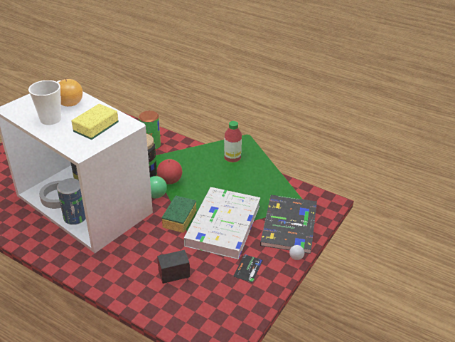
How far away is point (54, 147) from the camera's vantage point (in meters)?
1.39

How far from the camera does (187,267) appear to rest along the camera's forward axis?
144.2 centimetres

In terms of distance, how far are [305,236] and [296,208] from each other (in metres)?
0.12

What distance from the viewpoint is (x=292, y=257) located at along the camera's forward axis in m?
1.51

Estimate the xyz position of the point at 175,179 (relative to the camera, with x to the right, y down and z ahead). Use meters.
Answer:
(-0.160, 0.025, 1.730)

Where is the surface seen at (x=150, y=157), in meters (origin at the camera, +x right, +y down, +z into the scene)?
(-0.235, -0.040, 1.724)

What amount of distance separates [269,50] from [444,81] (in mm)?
1216

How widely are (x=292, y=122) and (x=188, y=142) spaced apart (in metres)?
1.49

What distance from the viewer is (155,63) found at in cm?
388.2

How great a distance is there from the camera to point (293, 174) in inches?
115.76

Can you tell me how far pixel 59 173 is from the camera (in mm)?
1778

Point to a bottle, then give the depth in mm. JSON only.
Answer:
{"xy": [232, 142], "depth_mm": 1812}

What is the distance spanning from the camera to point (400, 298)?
2.31 m

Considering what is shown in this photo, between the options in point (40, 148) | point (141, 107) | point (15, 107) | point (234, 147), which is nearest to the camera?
point (15, 107)

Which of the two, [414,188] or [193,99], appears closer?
[414,188]

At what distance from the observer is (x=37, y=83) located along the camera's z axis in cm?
145.2

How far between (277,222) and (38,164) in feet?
2.42

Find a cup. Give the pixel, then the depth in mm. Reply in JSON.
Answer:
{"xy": [47, 102], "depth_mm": 1419}

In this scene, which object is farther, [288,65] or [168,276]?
[288,65]
